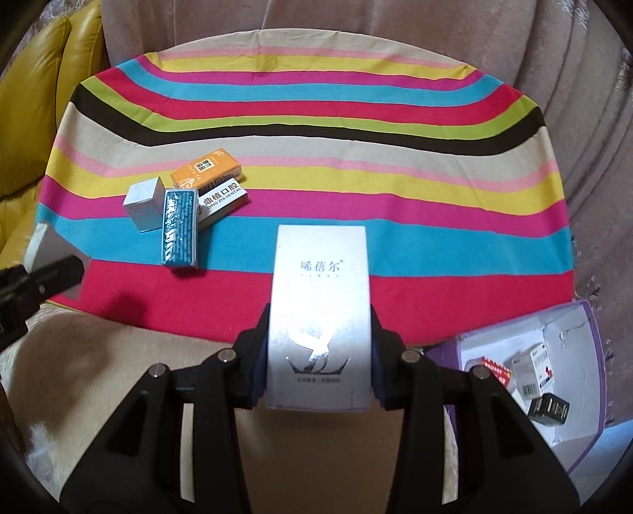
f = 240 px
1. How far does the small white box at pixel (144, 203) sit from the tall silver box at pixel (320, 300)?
about 20.4 centimetres
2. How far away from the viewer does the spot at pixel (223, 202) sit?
about 22.7 centimetres
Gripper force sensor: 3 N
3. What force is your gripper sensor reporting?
The gripper force sensor reports 3 N.
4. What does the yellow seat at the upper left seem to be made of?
Leather or imitation leather
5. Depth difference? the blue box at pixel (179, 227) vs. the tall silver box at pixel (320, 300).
about 8.1 centimetres
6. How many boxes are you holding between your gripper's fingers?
You are holding one box.
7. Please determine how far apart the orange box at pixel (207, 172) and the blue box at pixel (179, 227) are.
about 8.6 centimetres
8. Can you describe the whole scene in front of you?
A gripper is holding a shiny silver-white box in front of a surface covered with colourful striped fabric. A small group of boxes sits on the stripes, and an open bin at the lower right holds a few more. A yellow seat and draped greyish fabric are visible around the edges.
